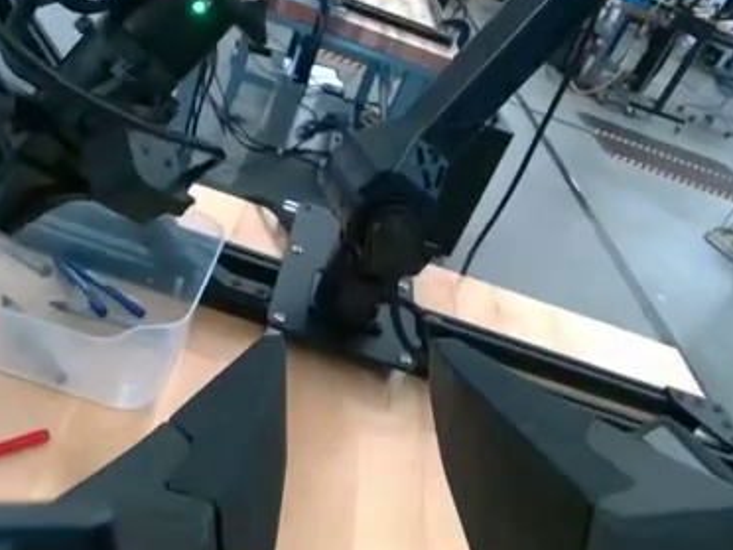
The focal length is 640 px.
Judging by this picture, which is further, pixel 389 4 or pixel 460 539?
pixel 389 4

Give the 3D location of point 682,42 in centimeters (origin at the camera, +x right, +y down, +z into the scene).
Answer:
(266.8, -197.9, 558.2)

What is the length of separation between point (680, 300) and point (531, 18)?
9.843 feet

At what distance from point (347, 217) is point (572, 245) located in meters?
2.92

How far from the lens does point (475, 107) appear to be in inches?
17.75

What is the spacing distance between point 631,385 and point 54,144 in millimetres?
528

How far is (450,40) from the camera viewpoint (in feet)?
5.33

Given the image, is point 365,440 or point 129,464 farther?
point 365,440

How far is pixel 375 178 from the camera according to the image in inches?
17.48

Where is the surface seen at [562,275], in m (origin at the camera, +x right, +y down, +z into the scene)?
(0.849, -0.002, 2.871)

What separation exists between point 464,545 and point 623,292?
8.983ft

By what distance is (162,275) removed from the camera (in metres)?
0.51

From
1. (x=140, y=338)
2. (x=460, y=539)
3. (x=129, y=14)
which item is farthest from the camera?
(x=460, y=539)

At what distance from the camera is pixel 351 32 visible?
1.51m

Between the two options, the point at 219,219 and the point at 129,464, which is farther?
the point at 219,219

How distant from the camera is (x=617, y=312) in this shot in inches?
109.12

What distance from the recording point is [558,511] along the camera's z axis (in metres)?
0.07

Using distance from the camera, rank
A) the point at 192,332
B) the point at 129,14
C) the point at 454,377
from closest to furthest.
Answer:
the point at 454,377 < the point at 129,14 < the point at 192,332

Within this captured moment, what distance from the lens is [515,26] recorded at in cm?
42.9

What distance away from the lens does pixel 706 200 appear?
4.58m

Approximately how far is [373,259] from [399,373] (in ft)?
0.38

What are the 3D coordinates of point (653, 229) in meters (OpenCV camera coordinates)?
(1.624, -0.262, 3.772)

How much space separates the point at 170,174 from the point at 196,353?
0.17m
